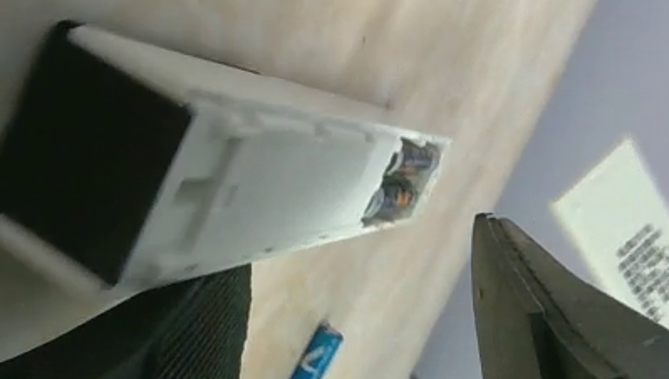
The thin white cover at (x=294, y=180) and the spot at (x=622, y=61): how much farther off is the second one? Round it. About 0.47 m
The spot at (x=550, y=373) and the spot at (x=346, y=94): how much farther off is the second one? Round it. About 0.10 m
The spot at (x=141, y=279) and the spot at (x=326, y=103): how much farther off is the second one? Round it. About 0.05 m
The spot at (x=121, y=165) and the spot at (x=230, y=364): how much farther off is the second one? Round it. About 0.03 m
Calculate the distance from the thin white cover at (x=294, y=180) to the spot at (x=141, y=279). Round it. About 0.03 m
